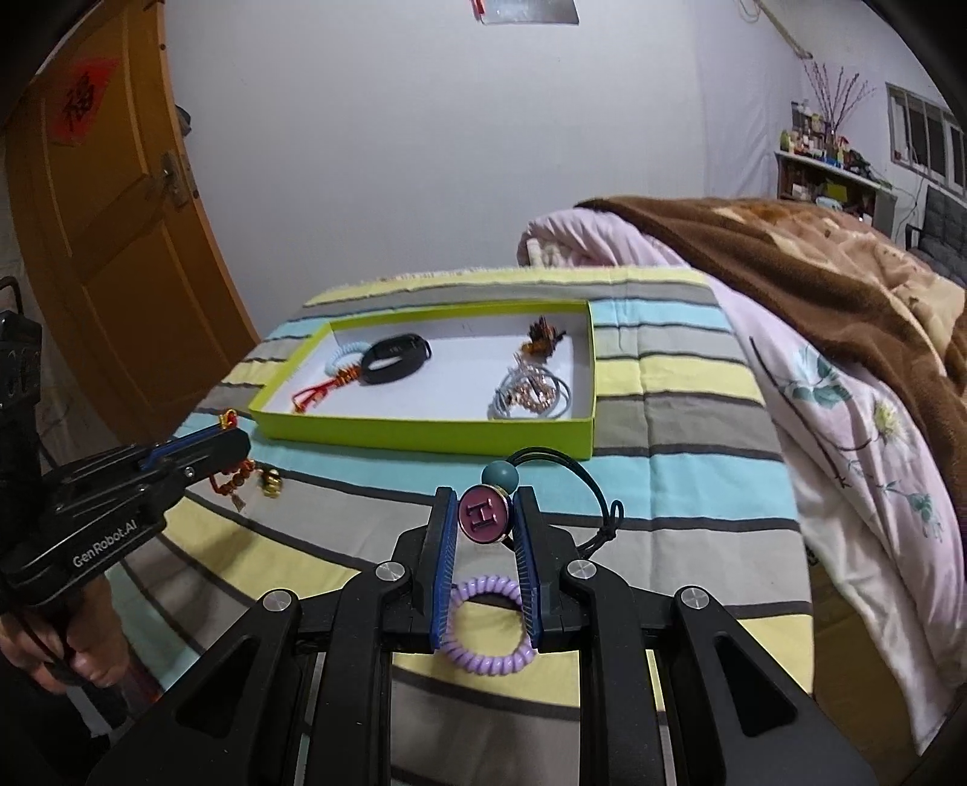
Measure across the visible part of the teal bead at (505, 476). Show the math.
True span ≈ 1.3 cm
Endpoints: (485, 468), (518, 482)
Span in pixels = √((518 − 485)² + (482 − 468)²) = 36 px
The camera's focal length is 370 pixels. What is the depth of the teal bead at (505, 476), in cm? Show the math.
Distance = focal length × true span / span in pixels = 370 × 1.3 / 36 = 13.4 cm
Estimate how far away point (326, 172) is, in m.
1.03
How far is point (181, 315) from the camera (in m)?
0.88
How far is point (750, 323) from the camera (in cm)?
35.6
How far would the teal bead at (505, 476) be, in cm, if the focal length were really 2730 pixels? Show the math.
Distance = focal length × true span / span in pixels = 2730 × 1.3 / 36 = 98.6 cm
